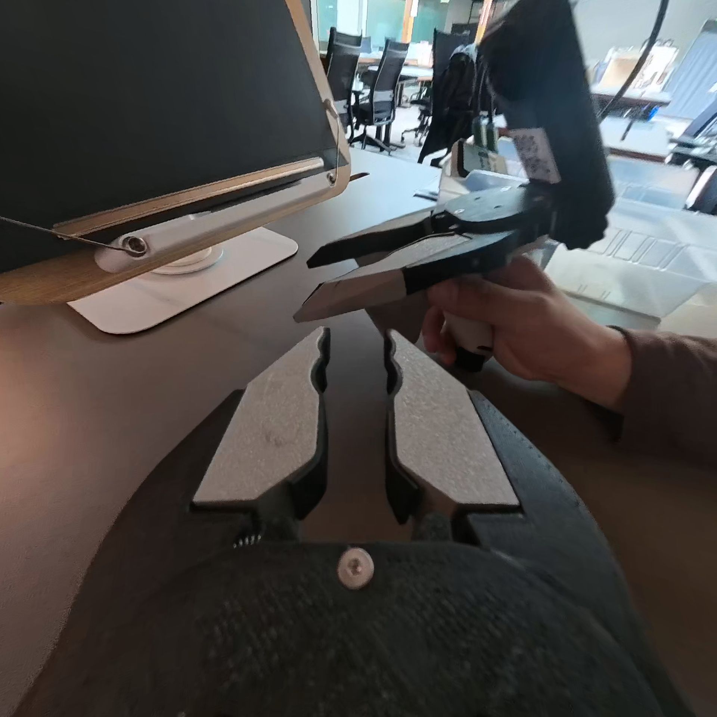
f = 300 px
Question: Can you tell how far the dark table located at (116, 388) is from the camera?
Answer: 216mm

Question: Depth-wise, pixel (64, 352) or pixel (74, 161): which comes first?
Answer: pixel (74, 161)

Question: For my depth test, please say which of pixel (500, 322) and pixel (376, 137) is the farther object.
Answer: pixel (376, 137)

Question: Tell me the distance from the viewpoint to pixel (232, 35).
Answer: 223mm

